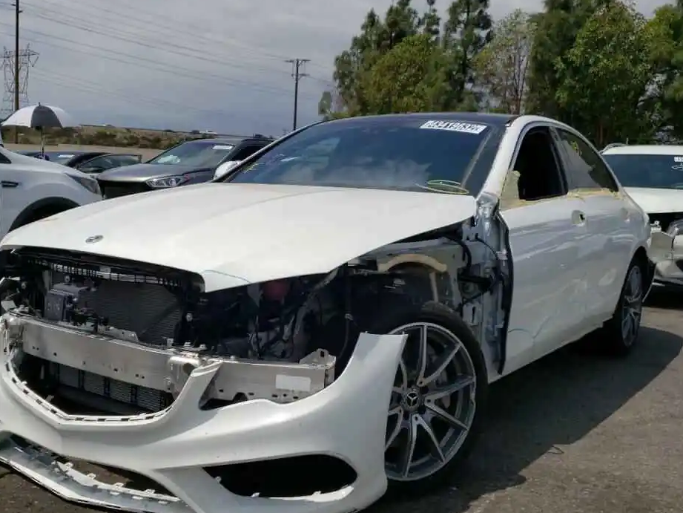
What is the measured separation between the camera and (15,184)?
6645 mm

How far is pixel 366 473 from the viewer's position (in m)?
2.96

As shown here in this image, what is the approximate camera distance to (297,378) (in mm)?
2857

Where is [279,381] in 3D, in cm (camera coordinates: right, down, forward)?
(-21, 43, 285)

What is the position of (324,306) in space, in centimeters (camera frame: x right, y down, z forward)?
(-6, 18, 310)

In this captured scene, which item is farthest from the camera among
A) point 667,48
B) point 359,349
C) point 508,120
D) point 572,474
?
point 667,48

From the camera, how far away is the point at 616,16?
29.9 meters

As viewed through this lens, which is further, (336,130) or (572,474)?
(336,130)

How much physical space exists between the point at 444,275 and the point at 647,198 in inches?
234

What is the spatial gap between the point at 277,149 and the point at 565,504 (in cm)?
266

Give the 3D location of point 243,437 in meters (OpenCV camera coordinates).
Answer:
(-0.33, 0.61, 2.77)

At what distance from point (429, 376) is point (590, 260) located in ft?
6.87

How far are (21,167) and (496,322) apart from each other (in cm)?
449

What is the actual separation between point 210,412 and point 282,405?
247mm

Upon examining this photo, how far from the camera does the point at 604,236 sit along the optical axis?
5301mm

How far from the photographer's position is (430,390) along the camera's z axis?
3380 mm

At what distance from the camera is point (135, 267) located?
3.02 metres

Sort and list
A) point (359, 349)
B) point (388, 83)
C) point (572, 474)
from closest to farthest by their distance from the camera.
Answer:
point (359, 349) < point (572, 474) < point (388, 83)

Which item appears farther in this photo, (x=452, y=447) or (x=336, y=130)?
(x=336, y=130)

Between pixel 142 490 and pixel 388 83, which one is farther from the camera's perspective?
pixel 388 83

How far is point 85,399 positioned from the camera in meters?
3.27

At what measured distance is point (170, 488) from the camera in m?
2.80

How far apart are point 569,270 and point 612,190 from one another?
1.38 metres
